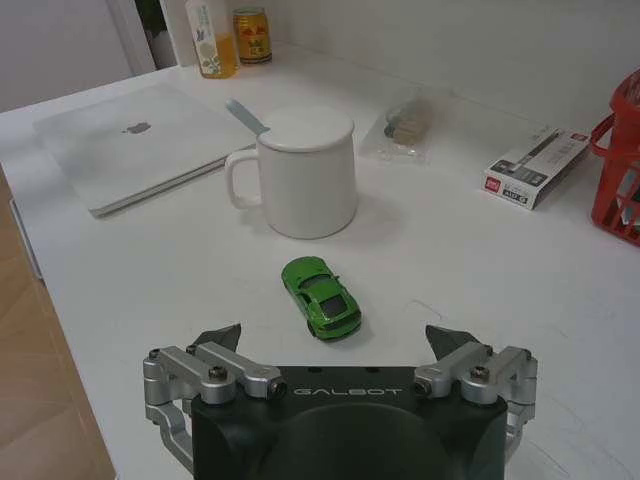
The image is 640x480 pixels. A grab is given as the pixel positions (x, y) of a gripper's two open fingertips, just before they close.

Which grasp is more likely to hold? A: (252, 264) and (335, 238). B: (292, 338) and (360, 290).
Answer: B

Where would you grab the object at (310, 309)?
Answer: [[285, 313], [351, 284]]

